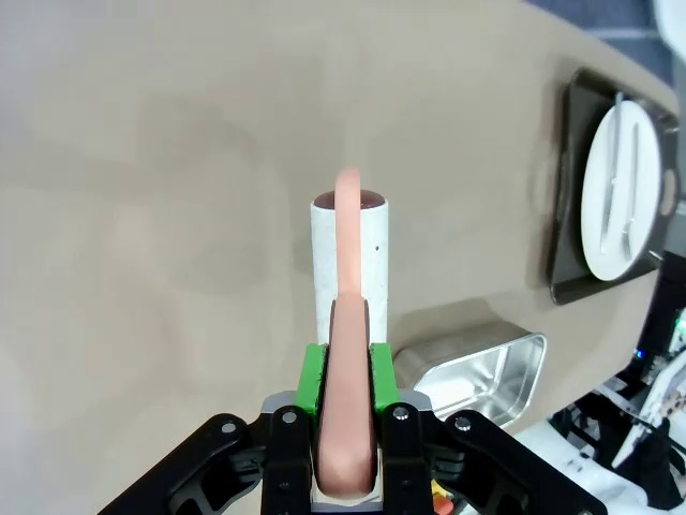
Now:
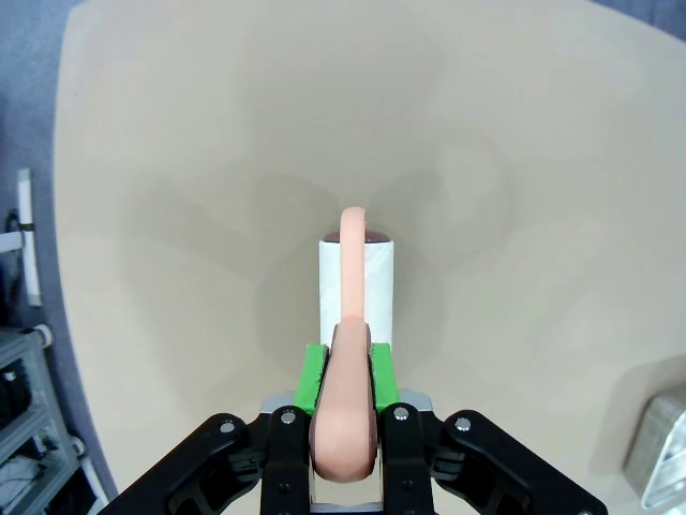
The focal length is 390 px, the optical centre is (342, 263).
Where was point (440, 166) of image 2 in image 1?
[97, 141]
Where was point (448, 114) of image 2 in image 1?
[105, 88]
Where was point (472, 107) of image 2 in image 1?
[129, 77]
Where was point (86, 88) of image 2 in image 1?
out of view
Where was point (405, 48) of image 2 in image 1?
[71, 31]
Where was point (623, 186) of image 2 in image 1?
[321, 134]
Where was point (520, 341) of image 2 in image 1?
[205, 302]
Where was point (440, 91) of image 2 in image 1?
[98, 67]
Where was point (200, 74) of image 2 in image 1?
out of view
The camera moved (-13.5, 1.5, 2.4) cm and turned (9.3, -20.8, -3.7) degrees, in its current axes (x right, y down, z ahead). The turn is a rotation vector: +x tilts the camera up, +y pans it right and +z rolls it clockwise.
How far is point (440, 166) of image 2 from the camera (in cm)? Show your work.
Match in image 1: (97, 141)
Lens distortion: too large to triangulate
Depth by eye ≈ 24.8 cm
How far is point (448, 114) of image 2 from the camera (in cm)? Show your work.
Match in image 1: (105, 88)
Lens distortion: too large to triangulate
Depth by eye ≈ 24.2 cm
